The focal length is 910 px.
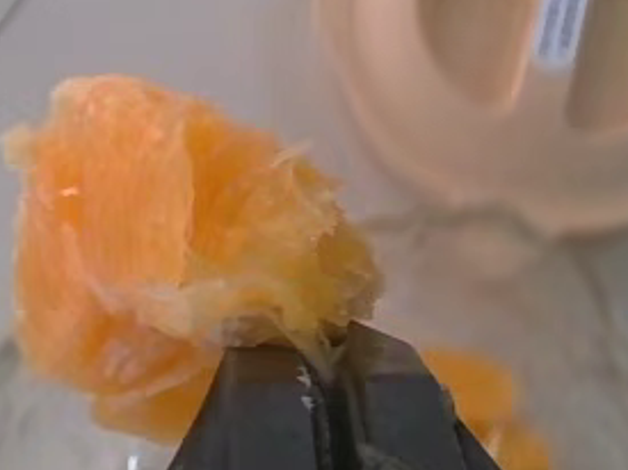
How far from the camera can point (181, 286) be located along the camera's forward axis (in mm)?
92

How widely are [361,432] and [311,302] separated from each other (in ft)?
0.069

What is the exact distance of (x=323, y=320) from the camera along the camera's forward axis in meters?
0.092

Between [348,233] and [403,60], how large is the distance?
165 millimetres

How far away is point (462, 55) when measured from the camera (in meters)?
0.267

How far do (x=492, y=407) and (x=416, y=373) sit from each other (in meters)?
0.135

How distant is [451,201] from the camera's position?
25.7 cm

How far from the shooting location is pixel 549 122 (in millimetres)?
257

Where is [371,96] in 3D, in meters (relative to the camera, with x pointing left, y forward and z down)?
(-0.015, 0.258, -0.039)

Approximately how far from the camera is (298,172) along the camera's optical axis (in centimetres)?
10.6

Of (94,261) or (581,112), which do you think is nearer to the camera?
(94,261)

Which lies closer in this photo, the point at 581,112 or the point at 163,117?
the point at 163,117

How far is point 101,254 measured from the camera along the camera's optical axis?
0.100m

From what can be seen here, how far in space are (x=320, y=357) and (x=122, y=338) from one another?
0.027 meters

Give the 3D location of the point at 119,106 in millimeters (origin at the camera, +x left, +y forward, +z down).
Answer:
(24, 111, -16)

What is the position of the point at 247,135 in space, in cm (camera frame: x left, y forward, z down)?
(0.8, 10.8, -1.2)

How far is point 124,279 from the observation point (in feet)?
0.316

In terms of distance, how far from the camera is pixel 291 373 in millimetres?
82

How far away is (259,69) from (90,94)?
0.568ft
